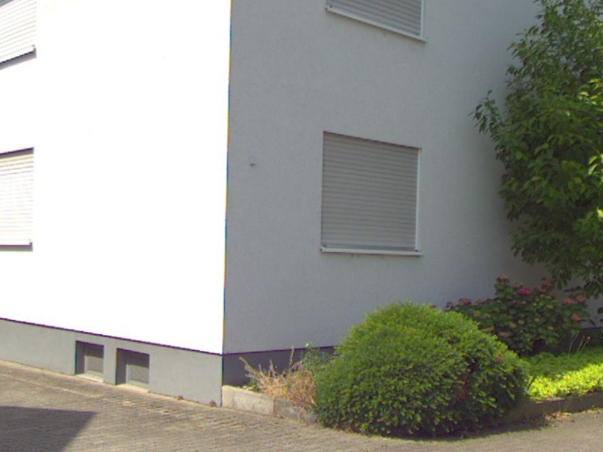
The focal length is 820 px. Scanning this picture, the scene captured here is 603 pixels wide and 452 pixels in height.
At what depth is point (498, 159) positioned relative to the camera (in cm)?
1283

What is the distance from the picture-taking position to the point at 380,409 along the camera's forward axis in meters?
7.23

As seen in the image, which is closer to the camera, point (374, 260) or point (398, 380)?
point (398, 380)

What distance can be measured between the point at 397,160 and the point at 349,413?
450 centimetres

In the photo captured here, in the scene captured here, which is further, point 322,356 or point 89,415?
point 322,356

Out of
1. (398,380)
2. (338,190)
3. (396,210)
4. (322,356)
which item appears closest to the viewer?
(398,380)

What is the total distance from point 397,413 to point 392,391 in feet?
0.62

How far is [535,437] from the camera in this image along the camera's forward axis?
744 centimetres

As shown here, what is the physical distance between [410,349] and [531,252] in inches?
198

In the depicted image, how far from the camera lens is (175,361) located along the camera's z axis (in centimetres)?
922

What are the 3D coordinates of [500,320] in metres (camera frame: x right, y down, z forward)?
(2.58, 1.21, 11.10)

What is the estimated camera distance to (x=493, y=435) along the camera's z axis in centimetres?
736

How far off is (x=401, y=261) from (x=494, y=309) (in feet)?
4.53

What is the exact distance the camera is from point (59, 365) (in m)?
11.0

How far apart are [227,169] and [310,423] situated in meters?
2.80

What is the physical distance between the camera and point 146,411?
8112 millimetres

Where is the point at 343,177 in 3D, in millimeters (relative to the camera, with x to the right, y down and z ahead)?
(492, -563, 10274)

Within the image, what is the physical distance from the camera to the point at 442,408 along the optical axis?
24.0 feet

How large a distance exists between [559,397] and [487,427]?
1.43m

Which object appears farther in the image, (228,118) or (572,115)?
(572,115)

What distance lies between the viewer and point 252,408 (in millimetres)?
8251

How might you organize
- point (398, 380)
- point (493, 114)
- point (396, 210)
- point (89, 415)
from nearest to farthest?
point (398, 380) → point (89, 415) → point (396, 210) → point (493, 114)

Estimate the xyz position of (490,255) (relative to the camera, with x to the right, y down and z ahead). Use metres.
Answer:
(2.78, 0.44, 12.67)
